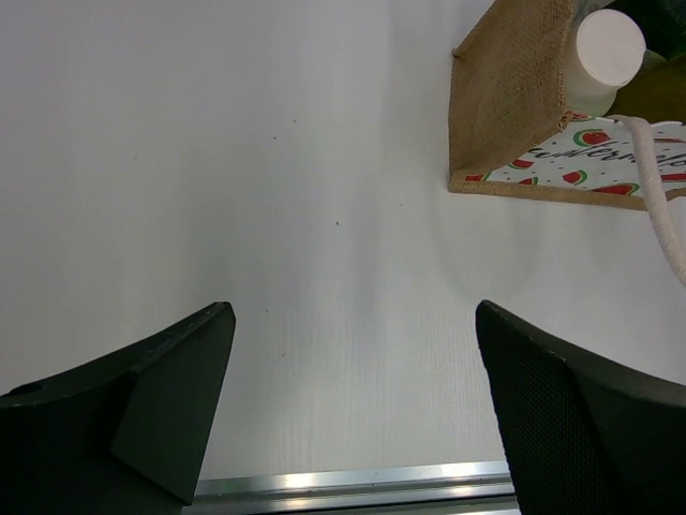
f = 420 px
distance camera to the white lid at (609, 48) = 0.245 metres.
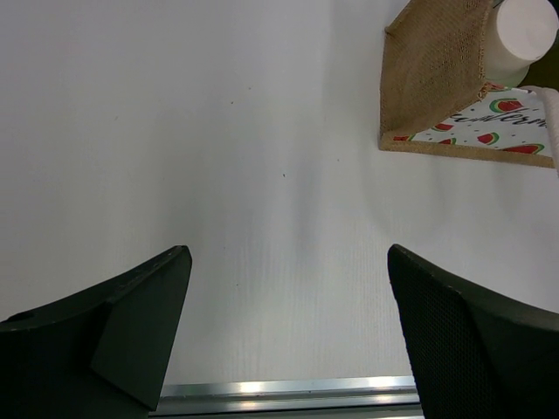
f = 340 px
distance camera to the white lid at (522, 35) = 0.225 metres.
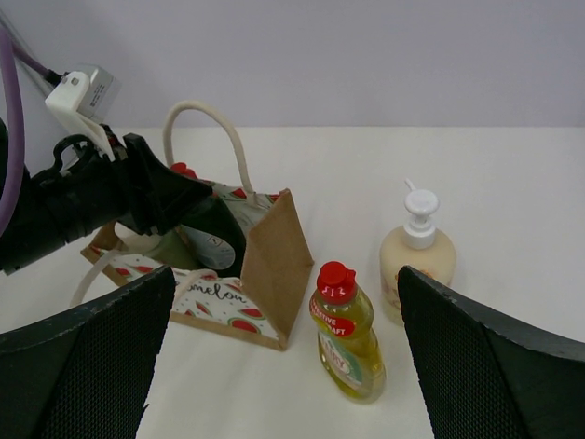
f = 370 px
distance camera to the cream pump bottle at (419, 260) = 0.356 metres.
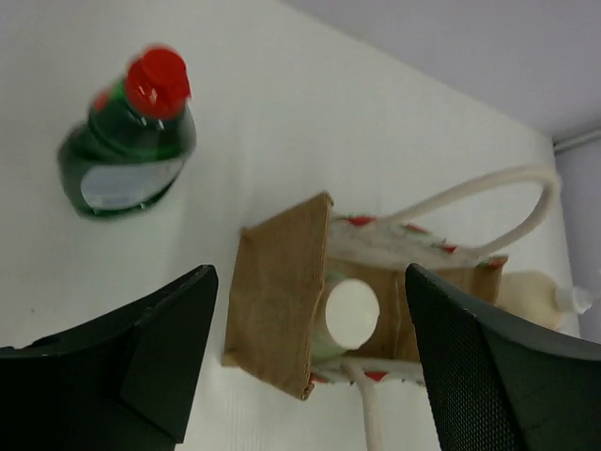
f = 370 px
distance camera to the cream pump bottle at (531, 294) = 0.431 metres.
